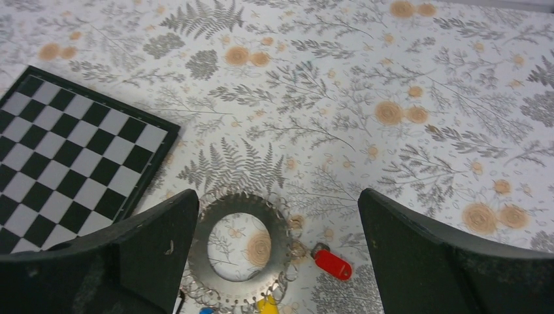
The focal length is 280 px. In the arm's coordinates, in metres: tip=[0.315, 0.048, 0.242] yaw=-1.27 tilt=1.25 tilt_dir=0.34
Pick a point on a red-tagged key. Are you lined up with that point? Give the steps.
Red-tagged key: at (329, 261)
Spot straight below the gripper: (298, 239)
Error right in the picture ≈ 0.037 m
Error up in the picture ≈ -0.028 m
Picture right, in the arm's axes = (cos(yaw), sin(yaw)) = (cos(-1.27), sin(-1.27)) = (0.296, -0.955)
Picture up, in the arm's axes = (-sin(yaw), cos(yaw)) = (0.955, 0.296)
Move = error right × picture right + error up × picture up = 0.037 × (0.296, -0.955) + (-0.028) × (0.955, 0.296) = (-0.016, -0.044) m
Target = tip + move = (0.315, 0.048) + (-0.016, -0.044) = (0.299, 0.004) m
Length of the move = √((-0.016)² + (-0.044)²) = 0.047 m
Lined up (within 0.02 m)? 0.047 ≥ 0.02, so no
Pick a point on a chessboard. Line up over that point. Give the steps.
Chessboard: at (85, 146)
Spot straight below the gripper: (298, 239)
Error right in the picture ≈ -0.313 m
Error up in the picture ≈ 0.134 m
Picture right, in the arm's axes = (cos(yaw), sin(yaw)) = (cos(-1.27), sin(-1.27)) = (0.296, -0.955)
Picture up, in the arm's axes = (-sin(yaw), cos(yaw)) = (0.955, 0.296)
Move = error right × picture right + error up × picture up = -0.313 × (0.296, -0.955) + 0.134 × (0.955, 0.296) = (0.035, 0.339) m
Target = tip + move = (0.315, 0.048) + (0.035, 0.339) = (0.350, 0.387) m
Length of the move = √(0.035² + 0.339²) = 0.341 m
Lined up before moving (within 0.02 m)? 0.341 ≥ 0.02, so no
